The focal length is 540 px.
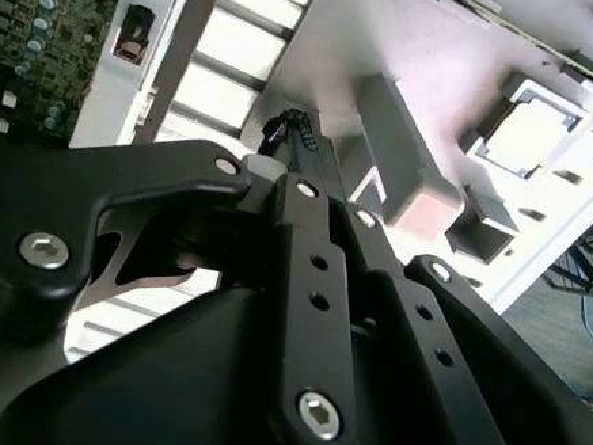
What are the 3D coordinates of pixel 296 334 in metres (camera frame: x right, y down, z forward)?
(0.000, 0.016, 0.078)

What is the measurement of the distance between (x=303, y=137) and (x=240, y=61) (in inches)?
8.26

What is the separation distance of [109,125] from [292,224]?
0.378ft

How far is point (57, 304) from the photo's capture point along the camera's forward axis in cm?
7.1

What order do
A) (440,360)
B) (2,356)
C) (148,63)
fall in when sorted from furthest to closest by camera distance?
(148,63)
(440,360)
(2,356)

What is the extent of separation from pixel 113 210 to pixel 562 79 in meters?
0.357

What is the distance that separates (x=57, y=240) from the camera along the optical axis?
7.6 centimetres

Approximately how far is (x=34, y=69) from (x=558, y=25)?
13.16 inches

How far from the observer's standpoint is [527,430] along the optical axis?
9.8cm

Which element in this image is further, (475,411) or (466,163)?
(466,163)

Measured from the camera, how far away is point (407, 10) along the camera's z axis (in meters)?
0.332

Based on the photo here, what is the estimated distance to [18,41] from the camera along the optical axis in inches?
12.33

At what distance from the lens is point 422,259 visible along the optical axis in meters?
0.126

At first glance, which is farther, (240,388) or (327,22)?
(327,22)

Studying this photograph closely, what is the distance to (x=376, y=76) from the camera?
14.03 inches

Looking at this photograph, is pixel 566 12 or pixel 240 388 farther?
pixel 566 12

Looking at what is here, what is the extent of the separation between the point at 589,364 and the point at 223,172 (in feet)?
6.777

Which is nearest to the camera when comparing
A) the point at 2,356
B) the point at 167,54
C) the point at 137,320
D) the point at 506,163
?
the point at 2,356

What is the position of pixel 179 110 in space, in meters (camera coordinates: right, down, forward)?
(-0.082, -0.079, 0.370)

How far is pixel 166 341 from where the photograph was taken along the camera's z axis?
0.244ft

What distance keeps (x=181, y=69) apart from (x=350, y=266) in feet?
0.846

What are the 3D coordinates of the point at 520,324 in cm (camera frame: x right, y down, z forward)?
(69.5, 31.7, 173.9)

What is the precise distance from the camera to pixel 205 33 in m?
0.338
